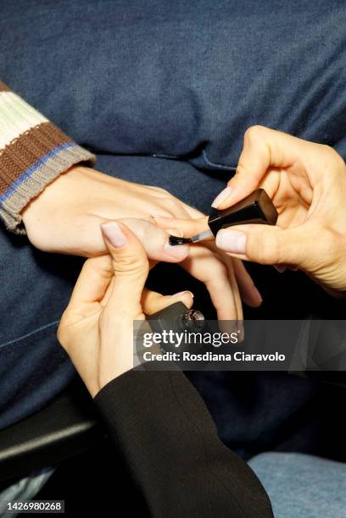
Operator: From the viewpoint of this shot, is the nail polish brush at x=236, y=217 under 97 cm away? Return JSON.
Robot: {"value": true}
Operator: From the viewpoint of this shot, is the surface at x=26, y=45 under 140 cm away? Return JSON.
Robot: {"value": true}
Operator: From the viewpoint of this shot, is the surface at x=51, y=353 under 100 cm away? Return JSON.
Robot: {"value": true}
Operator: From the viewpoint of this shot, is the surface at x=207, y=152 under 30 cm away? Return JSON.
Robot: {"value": false}
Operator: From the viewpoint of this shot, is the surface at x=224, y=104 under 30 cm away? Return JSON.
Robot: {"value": false}
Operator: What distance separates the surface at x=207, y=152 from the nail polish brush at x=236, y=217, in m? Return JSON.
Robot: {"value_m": 0.131}
